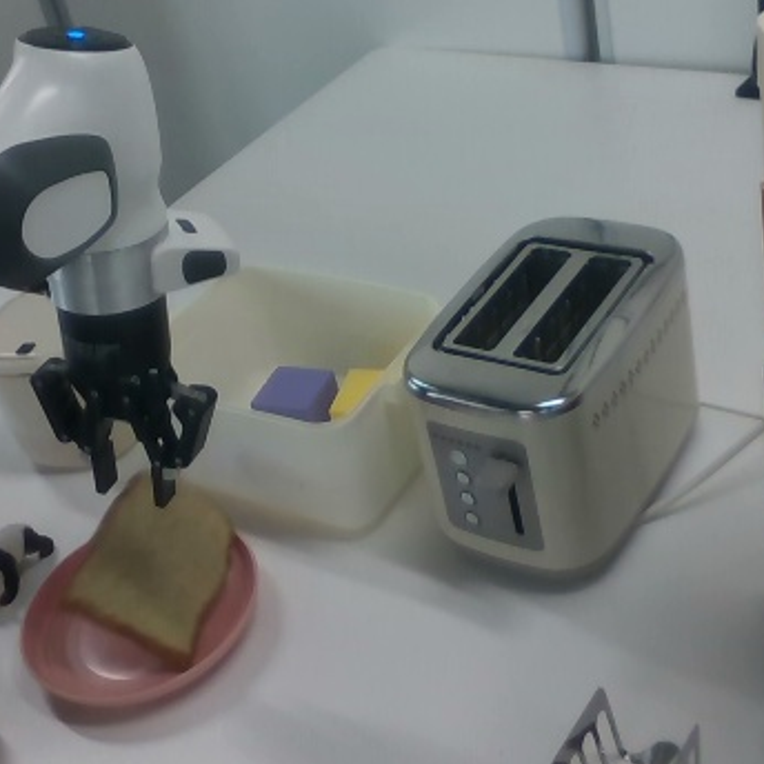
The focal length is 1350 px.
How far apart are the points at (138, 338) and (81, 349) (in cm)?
4.0
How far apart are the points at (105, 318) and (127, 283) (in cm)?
3.9
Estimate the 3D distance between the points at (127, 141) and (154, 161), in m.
0.032
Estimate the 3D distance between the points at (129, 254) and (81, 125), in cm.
10.1
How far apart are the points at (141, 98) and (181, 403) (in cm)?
22.6
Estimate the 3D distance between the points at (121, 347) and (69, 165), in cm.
16.4
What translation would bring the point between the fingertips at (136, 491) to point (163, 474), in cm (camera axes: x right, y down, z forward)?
2.4, -1.7, -3.0
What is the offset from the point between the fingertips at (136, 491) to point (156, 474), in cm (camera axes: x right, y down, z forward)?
1.9, -1.8, -3.3
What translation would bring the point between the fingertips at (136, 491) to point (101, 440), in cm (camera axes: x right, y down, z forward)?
-2.4, -4.0, -1.5
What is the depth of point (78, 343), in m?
0.912
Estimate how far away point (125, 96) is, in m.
0.827
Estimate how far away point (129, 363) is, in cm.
91.6
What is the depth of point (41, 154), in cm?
77.8
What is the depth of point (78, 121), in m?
0.805
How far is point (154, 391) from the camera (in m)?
0.943
